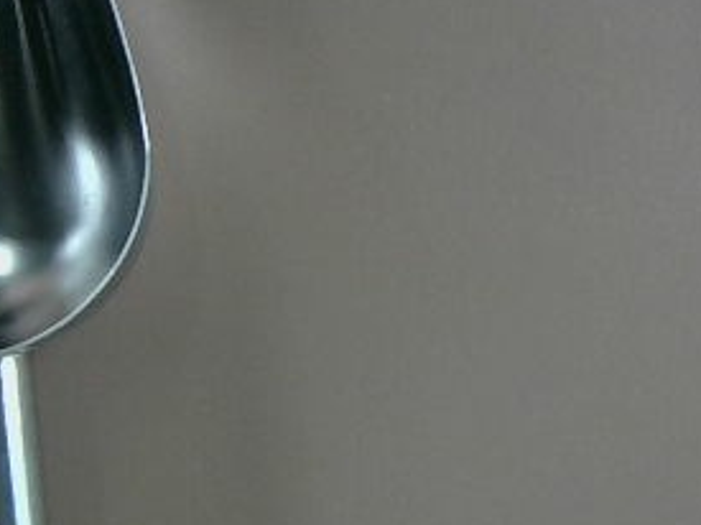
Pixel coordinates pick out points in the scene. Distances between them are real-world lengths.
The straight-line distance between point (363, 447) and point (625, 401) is 7.9 cm.
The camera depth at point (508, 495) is 35.7 cm.
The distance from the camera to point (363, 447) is 35.9 cm.
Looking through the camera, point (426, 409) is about 35.5 cm away.
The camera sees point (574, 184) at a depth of 34.0 cm.
